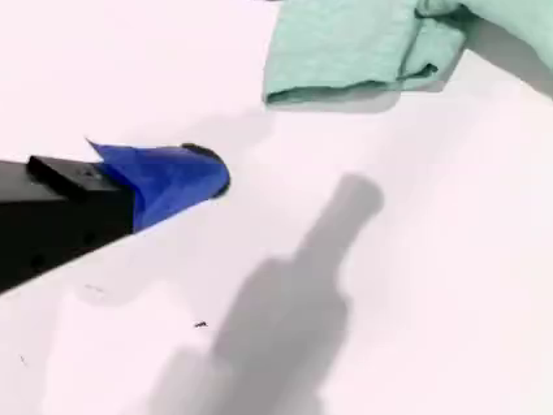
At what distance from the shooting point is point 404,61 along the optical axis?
0.460 ft

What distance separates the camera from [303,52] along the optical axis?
0.151 m

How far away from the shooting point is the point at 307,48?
151 mm

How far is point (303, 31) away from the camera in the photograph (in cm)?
15.2

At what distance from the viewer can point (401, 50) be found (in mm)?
139

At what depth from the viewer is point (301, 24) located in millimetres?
153
